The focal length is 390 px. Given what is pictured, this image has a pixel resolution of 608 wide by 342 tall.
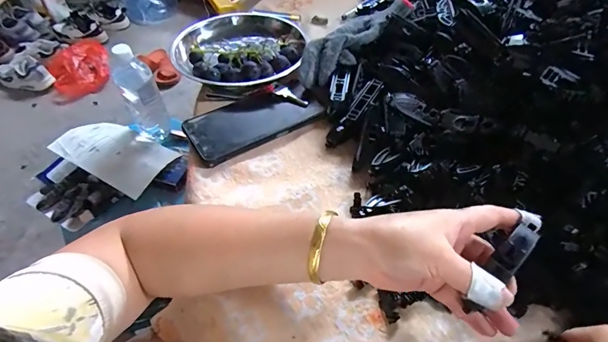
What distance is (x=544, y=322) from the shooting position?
0.320 meters

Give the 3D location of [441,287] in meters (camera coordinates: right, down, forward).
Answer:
(0.104, 0.088, 0.291)

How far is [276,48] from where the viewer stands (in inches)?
20.56

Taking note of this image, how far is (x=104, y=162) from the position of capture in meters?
0.726

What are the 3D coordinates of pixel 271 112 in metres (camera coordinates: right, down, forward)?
(-0.040, -0.072, 0.477)

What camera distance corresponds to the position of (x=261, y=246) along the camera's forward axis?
283mm

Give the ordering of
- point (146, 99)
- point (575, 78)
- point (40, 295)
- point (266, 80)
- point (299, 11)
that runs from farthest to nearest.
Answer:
point (146, 99), point (299, 11), point (266, 80), point (575, 78), point (40, 295)

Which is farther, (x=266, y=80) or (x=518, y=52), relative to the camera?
(x=266, y=80)

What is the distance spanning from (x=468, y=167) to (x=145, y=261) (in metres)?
0.301

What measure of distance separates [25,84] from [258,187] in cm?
189.4

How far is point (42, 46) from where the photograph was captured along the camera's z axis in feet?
6.461

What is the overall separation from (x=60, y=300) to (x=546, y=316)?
1.215 feet

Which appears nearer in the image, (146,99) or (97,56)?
(146,99)

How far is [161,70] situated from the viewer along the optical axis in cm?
190.1

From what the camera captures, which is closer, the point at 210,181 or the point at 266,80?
the point at 210,181

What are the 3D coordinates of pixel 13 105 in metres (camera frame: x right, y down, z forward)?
(-1.361, -0.308, 1.806)

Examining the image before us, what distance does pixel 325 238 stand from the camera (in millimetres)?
278

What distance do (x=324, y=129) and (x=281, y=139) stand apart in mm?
53

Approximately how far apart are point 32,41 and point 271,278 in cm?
227.2

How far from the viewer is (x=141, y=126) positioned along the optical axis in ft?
2.672

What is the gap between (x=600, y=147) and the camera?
1.041 feet

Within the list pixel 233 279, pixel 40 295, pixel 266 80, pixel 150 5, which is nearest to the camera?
pixel 40 295

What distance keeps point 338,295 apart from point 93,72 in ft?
6.264
